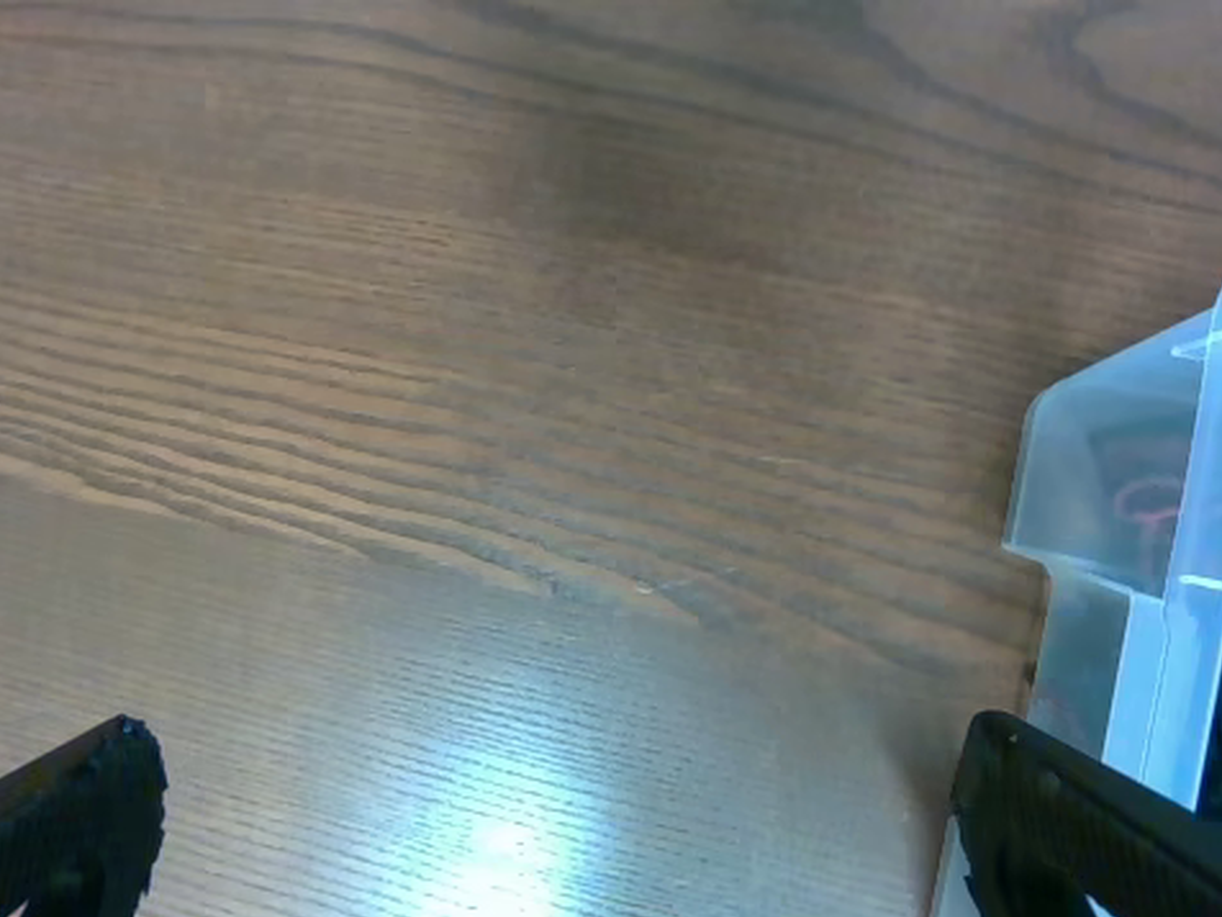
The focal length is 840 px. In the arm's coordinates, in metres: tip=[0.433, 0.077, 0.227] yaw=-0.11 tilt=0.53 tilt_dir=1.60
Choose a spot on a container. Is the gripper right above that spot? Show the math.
Container: at (1192, 437)
Going straight down, the gripper lands at: (582, 589)
Gap right in the image ≈ 0.146 m
Gap up in the image ≈ 0.047 m
Image right, in the arm's axes = (cos(yaw), sin(yaw)) = (cos(-0.11), sin(-0.11)) = (0.994, -0.110)
Image up, in the arm's axes = (-sin(yaw), cos(yaw)) = (0.110, 0.994)
Move = gap right * image right + gap up * image up = 0.146 * (0.994, -0.110) + 0.047 * (0.110, 0.994) = (0.150, 0.031) m
New position = tip + move = (0.433, 0.077) + (0.150, 0.031) = (0.583, 0.108) m
Length of the move = sqrt(0.150^2 + 0.031^2) = 0.153 m
Lined up (within 0.02 m)? 0.153 >= 0.02, so no
